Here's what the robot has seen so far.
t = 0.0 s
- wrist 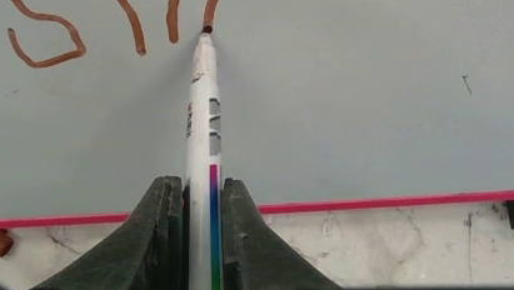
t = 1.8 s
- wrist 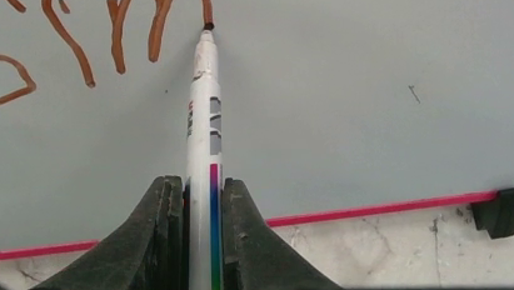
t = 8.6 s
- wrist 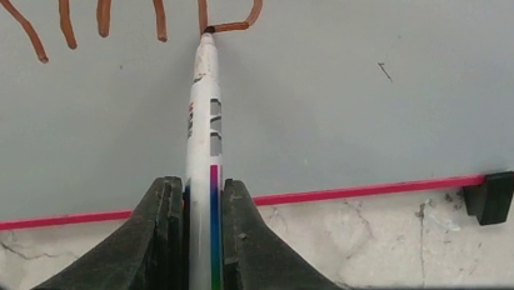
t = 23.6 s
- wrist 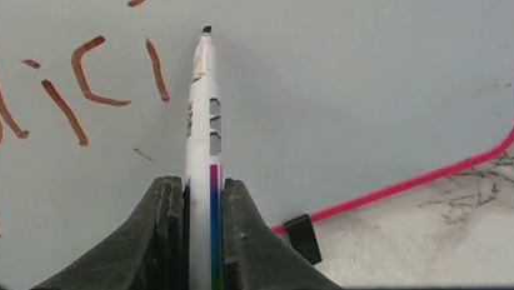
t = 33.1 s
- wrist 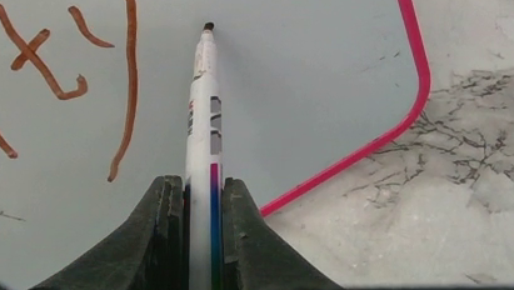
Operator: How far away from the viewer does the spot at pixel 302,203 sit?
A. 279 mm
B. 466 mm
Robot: A. 279 mm
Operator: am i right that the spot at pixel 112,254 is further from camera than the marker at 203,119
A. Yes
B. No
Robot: B. No
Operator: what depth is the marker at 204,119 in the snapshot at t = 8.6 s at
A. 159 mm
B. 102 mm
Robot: A. 159 mm
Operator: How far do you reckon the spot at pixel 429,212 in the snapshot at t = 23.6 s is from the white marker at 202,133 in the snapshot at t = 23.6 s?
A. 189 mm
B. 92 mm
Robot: A. 189 mm
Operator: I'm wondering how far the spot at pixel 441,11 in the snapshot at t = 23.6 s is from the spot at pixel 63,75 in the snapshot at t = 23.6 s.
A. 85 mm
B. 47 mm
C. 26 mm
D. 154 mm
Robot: D. 154 mm
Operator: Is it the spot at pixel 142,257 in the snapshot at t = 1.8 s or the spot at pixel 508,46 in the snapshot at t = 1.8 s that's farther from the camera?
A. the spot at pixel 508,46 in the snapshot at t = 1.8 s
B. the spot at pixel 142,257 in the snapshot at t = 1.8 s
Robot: A. the spot at pixel 508,46 in the snapshot at t = 1.8 s
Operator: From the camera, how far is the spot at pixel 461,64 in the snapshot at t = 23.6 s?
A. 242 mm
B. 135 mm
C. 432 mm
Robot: A. 242 mm
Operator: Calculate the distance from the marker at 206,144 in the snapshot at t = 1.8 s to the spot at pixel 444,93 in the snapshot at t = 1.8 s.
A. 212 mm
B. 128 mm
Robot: B. 128 mm
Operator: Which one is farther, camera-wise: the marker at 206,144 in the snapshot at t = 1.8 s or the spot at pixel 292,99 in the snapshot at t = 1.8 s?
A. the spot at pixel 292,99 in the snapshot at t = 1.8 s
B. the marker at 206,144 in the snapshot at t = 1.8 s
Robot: A. the spot at pixel 292,99 in the snapshot at t = 1.8 s
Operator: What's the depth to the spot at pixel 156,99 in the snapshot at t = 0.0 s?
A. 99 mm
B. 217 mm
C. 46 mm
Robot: B. 217 mm
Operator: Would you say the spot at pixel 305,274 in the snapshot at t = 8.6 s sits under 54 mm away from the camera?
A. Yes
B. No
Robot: B. No
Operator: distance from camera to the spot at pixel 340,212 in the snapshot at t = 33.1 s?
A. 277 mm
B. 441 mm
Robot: A. 277 mm
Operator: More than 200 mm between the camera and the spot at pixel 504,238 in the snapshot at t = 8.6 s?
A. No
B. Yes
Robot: B. Yes
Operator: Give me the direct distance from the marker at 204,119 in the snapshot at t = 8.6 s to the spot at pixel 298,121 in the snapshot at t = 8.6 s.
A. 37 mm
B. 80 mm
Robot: B. 80 mm
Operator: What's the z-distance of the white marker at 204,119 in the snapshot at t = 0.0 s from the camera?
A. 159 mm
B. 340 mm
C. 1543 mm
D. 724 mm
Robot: A. 159 mm
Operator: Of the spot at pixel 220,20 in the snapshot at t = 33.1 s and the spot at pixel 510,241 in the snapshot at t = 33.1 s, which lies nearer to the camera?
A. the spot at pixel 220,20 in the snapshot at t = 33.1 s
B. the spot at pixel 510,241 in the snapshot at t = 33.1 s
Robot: A. the spot at pixel 220,20 in the snapshot at t = 33.1 s
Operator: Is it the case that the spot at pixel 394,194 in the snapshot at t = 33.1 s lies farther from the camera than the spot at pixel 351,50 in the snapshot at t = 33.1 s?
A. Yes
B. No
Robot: A. Yes
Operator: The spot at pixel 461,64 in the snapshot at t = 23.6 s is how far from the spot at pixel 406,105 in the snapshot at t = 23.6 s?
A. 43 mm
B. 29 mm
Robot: B. 29 mm
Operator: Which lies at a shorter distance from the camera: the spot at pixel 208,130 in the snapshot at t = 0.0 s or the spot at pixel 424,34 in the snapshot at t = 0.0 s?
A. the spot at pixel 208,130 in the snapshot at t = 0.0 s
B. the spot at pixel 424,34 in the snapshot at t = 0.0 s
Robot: A. the spot at pixel 208,130 in the snapshot at t = 0.0 s
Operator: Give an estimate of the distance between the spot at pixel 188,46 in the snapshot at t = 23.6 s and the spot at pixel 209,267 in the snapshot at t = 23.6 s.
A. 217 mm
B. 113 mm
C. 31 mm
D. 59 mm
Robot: B. 113 mm
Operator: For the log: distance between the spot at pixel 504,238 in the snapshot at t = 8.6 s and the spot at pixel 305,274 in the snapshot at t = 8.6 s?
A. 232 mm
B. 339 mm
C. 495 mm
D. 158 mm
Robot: A. 232 mm
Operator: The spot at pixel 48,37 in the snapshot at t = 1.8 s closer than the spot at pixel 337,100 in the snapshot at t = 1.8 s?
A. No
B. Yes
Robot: B. Yes
